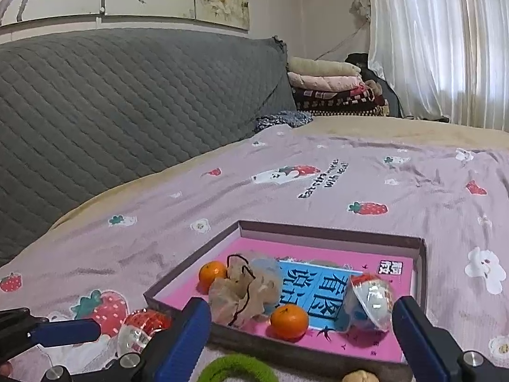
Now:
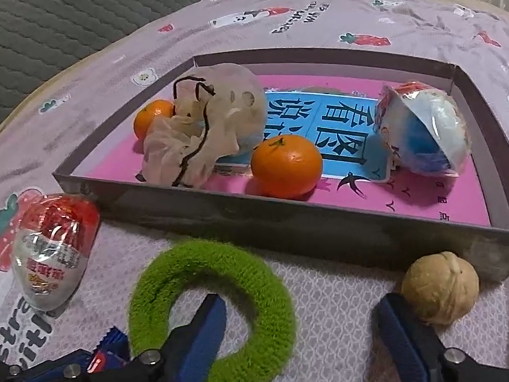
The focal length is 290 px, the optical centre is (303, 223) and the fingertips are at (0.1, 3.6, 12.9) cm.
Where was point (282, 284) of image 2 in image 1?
[278, 380]
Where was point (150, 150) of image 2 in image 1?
[214, 300]
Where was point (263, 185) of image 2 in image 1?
[275, 331]
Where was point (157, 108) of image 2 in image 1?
[215, 268]
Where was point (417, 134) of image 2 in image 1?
[358, 310]
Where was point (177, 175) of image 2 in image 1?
[231, 321]
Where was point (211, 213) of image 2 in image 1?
[247, 342]
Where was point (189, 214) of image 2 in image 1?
[235, 340]
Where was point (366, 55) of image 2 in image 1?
[358, 235]
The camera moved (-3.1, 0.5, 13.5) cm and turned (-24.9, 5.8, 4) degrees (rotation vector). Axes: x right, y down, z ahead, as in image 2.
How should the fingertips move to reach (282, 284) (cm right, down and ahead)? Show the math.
Match in image 1: (278, 380)
Lens distortion: too large to triangulate
Estimated depth ≈ 11.5 cm
Right of the camera = (x − centre x) × depth / focal length = (282 − 303) × 11.5 / 290 = -0.8 cm
Down from the camera = (y − centre y) × depth / focal length = (284 − 223) × 11.5 / 290 = 2.4 cm
From the fingertips = (right, down, depth) − fingertips = (-0.8, 2.4, 11.5) − (0.1, 3.6, 12.9) = (-0.9, -1.2, -1.4) cm
If I closed now, would that point be between the fingertips? maybe
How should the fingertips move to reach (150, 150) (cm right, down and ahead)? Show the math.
Match in image 1: (214, 300)
Lens distortion: too large to triangulate
Estimated depth ≈ 15.7 cm
Right of the camera ≈ -9.4 cm
Down from the camera ≈ -4.5 cm
From the fingertips = (right, down, depth) − fingertips = (-9.4, -4.5, 15.7) − (0.1, 3.6, 12.9) = (-9.5, -8.1, 2.8) cm
If I closed now, would that point be between the fingertips? no
